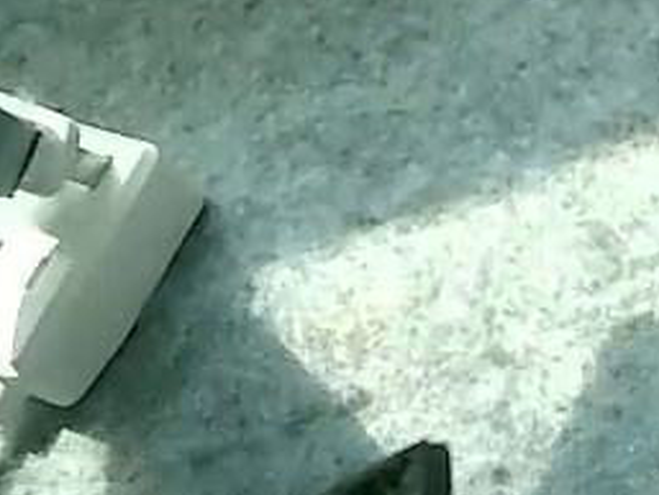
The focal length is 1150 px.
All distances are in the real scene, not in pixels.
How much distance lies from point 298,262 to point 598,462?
0.238 feet

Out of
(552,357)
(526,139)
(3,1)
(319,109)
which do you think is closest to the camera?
(552,357)

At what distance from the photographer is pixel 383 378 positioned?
0.200 m

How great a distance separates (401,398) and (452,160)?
0.048 metres

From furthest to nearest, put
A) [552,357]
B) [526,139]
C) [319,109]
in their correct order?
[319,109]
[526,139]
[552,357]

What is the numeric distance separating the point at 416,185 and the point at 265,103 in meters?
0.044

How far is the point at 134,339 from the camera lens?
22.9 cm

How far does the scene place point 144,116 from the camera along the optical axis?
10.23 inches

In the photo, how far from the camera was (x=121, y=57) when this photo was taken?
0.273m

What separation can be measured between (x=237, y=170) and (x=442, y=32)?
0.050m

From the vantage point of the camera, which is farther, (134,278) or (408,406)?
(134,278)

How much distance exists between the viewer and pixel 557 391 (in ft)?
0.605

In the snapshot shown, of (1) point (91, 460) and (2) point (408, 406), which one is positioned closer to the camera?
(2) point (408, 406)

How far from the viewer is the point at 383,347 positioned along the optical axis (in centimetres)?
20.3

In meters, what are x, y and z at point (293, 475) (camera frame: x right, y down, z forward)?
(-0.006, 0.039, 0.198)

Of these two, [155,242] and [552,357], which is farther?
[155,242]

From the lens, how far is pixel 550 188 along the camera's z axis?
0.204 metres

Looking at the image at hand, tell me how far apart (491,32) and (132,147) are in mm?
72

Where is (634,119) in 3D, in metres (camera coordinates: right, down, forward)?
(0.055, -0.023, 0.204)

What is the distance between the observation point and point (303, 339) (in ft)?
0.694

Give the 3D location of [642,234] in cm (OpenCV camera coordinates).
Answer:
(5.3, -0.2, 19.2)

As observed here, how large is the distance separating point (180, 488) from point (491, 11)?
109mm

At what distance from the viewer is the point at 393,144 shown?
0.740 feet
